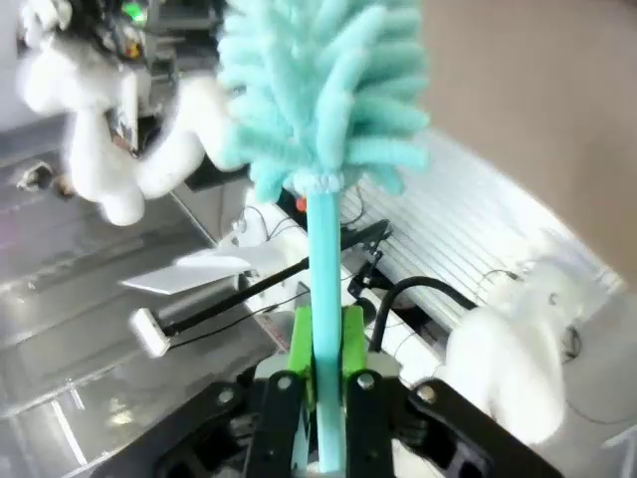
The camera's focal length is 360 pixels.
1. What's the depth of the teal duster near (324, 90) in this frame, in centimeters? No need to be exact.
Depth: 9 cm.
2. Say how far pixel (136, 306) is from pixel (277, 437). Report lengths in centimeters. No need to be exact.
Estimated: 338 cm.
3. How far off is pixel (596, 153) from whoever took this picture, in centimeters? No need to be exact.
It's 44 cm away.
4. please estimate depth for pixel (52, 277)
Report lengths in centimeters. No need to be exact.
Looks like 284 cm.
5. What is the Euclidean distance between pixel (297, 346) and the teal duster near (324, 90), in centimeters? No need to be exact.
Around 8 cm.
6. Pixel (277, 437) closer than pixel (297, 346)?
yes
